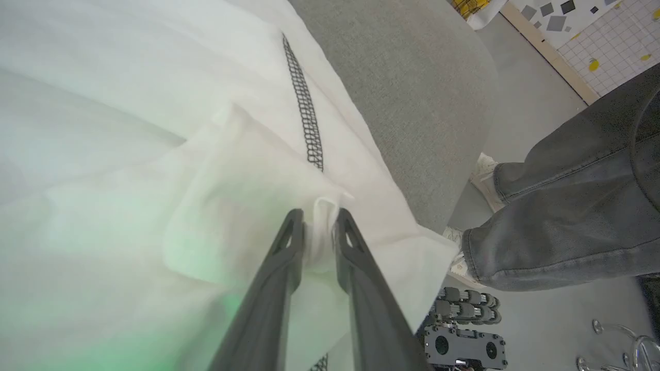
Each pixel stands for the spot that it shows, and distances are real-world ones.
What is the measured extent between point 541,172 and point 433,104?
553mm

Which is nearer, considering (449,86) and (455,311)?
(449,86)

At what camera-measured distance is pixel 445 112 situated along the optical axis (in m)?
0.232

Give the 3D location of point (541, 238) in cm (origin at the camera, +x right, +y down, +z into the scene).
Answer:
(38.5, 11.0, 44.6)

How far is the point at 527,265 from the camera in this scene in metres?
0.465

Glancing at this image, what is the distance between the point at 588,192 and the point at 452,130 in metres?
0.415

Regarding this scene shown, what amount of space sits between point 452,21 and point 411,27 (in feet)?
0.324

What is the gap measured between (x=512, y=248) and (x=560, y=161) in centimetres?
24.4

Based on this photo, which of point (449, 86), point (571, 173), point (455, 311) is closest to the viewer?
point (449, 86)

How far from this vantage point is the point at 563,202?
45.0 cm

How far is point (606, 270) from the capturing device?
39.1 cm

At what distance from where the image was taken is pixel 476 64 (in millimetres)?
292

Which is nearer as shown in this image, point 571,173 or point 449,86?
point 449,86

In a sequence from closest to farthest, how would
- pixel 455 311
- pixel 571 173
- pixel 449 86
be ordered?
1. pixel 449 86
2. pixel 455 311
3. pixel 571 173

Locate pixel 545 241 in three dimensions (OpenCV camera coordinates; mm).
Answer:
(388, 115, 441)

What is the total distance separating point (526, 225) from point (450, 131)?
38.8cm

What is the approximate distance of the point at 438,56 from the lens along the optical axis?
0.260 metres

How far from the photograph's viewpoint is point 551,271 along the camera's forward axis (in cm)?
43.5

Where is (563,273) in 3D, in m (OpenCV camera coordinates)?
(0.421, 0.171, 0.435)

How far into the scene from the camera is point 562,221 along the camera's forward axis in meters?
0.425

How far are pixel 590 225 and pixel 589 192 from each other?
0.066 m

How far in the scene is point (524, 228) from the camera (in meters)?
0.476
